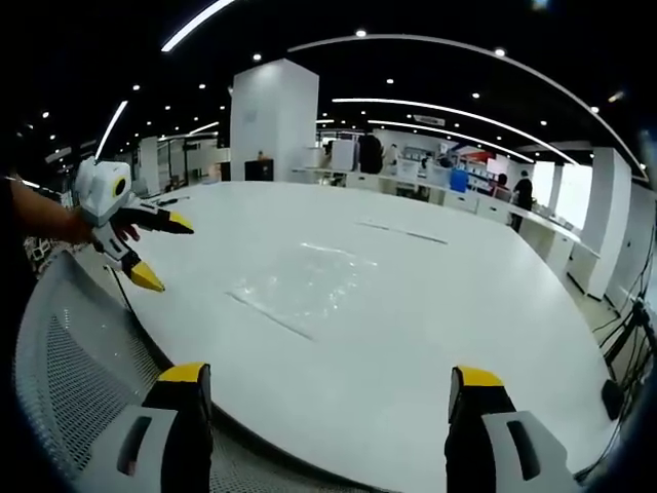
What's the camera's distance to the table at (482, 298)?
32.3 centimetres
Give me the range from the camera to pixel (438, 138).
459.5 centimetres
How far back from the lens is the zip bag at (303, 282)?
34.7 centimetres
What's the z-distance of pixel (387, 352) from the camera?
22.8 centimetres
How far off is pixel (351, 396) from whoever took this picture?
17.7 centimetres
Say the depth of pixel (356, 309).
29.6 centimetres
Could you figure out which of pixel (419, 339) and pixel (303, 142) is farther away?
pixel (303, 142)
